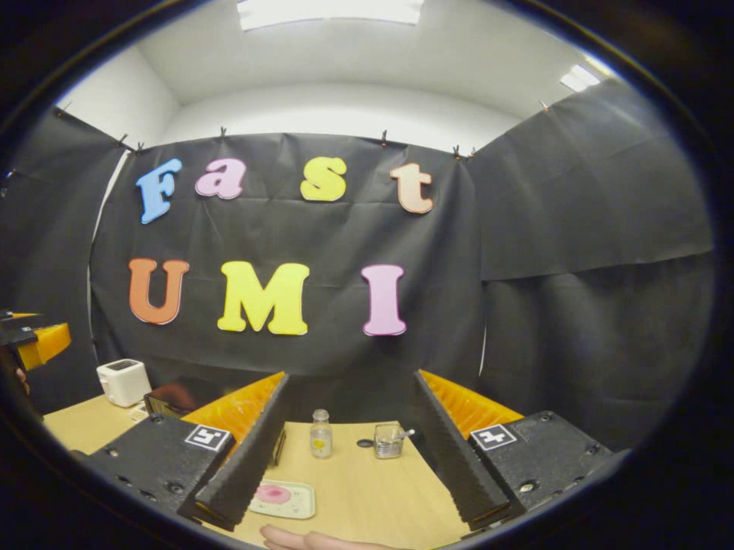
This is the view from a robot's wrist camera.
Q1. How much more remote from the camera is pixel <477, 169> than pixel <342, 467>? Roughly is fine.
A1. Close to 59 cm.

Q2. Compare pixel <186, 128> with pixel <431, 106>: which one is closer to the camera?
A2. Pixel <186, 128>, I think.

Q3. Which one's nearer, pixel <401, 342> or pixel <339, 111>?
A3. Pixel <401, 342>.

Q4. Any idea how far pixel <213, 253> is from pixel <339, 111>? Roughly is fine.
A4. My estimate is 110 cm.

